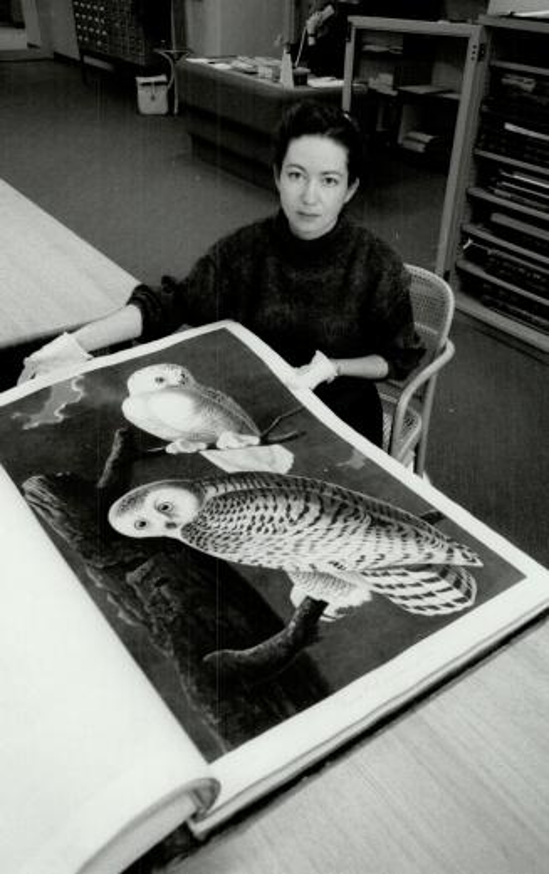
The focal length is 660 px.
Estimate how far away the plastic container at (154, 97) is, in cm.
573.4
